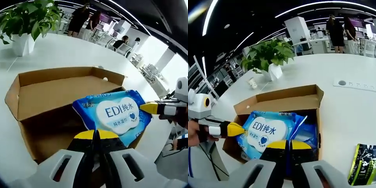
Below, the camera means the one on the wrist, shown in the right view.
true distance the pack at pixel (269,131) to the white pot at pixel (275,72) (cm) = 49.4
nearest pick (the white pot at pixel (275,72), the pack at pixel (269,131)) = pack
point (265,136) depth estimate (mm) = 138
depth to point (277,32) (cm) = 468.4
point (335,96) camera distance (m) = 0.280
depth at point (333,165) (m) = 0.115
